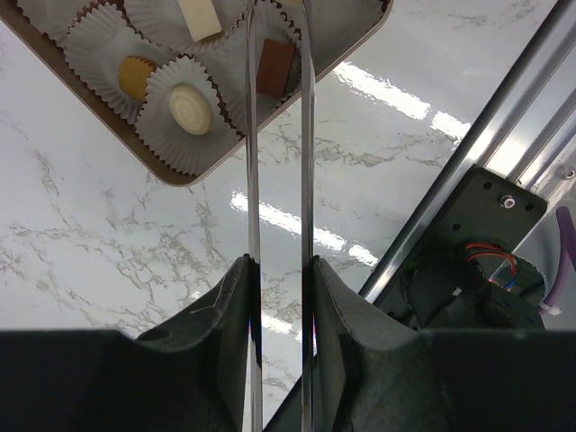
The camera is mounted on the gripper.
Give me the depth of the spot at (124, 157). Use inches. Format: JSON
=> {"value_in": 11.5}
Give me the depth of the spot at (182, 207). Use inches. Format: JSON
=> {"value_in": 12.0}
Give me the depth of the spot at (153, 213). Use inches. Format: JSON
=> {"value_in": 12.2}
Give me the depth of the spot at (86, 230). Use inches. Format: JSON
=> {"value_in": 12.6}
